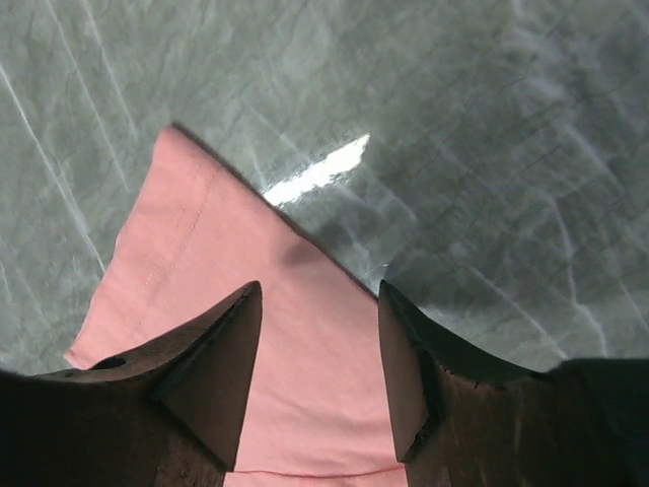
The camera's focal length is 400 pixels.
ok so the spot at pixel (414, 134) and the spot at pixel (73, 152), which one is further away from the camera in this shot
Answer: the spot at pixel (73, 152)
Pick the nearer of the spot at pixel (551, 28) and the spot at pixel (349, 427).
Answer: the spot at pixel (551, 28)
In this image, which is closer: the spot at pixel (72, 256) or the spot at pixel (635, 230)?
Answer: the spot at pixel (635, 230)
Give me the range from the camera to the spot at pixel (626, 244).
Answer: about 0.115 metres
